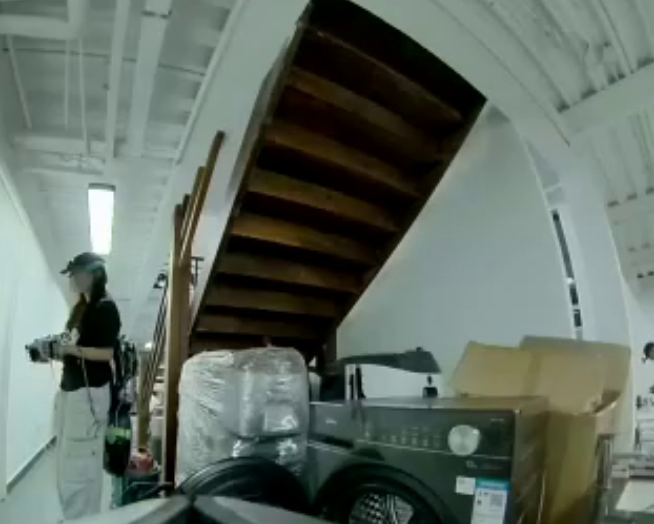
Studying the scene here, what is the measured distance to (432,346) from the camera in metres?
2.01

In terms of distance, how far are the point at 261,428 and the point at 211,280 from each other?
0.99 m

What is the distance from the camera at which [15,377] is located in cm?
144.1

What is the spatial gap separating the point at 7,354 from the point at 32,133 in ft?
4.83

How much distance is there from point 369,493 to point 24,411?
107.46 inches

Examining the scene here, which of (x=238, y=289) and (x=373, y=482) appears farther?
(x=238, y=289)

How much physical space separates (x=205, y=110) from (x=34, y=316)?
2.28 m

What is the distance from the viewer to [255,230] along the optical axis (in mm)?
1854

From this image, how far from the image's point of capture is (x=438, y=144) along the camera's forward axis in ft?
7.10

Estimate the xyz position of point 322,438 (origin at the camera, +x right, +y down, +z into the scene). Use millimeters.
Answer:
(16, 503, 857)

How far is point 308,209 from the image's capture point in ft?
6.50

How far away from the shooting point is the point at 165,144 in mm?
1971

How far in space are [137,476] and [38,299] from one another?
2.04m

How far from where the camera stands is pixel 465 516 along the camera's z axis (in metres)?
0.55

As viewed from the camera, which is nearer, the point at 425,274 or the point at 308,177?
the point at 308,177

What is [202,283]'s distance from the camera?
1917 millimetres

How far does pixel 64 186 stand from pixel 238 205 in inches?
68.06

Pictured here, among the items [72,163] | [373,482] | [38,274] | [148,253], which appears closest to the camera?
[373,482]

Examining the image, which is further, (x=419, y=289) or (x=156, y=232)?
(x=156, y=232)

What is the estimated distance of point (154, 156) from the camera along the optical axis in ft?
6.10

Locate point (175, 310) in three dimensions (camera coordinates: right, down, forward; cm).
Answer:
(-103.7, 31.6, 203.5)

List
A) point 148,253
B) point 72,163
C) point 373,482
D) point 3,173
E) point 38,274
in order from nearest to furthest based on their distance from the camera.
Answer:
point 373,482, point 3,173, point 72,163, point 38,274, point 148,253

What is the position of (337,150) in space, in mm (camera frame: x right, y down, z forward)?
(77, -614, 1854)
